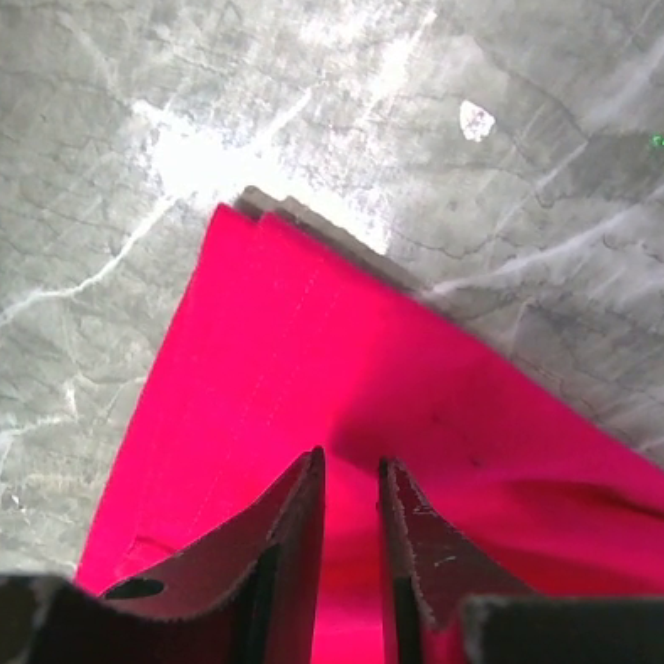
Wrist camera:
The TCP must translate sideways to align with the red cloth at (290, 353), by 1.5 centimetres to the left.
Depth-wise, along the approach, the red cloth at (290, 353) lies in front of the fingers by 2.7 centimetres.
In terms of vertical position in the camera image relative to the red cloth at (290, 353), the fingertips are further down.
